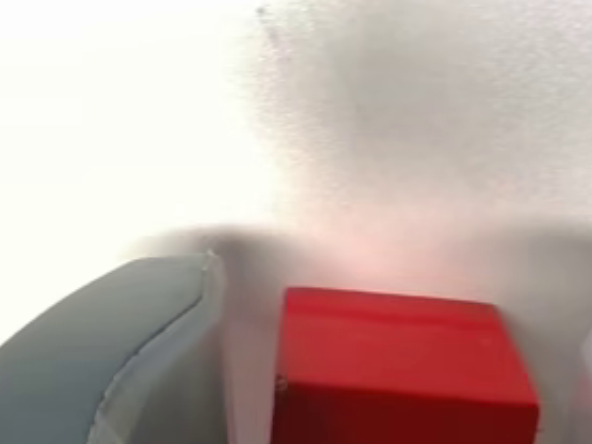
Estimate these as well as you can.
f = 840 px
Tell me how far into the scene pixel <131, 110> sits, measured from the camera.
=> Around 155 millimetres.
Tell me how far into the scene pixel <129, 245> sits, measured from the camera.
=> Around 163 millimetres.
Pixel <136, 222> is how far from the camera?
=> Around 161 millimetres.
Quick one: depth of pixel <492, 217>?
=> Around 159 millimetres.
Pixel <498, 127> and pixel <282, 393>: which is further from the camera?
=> Pixel <498, 127>.
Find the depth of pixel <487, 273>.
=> Around 163 millimetres.
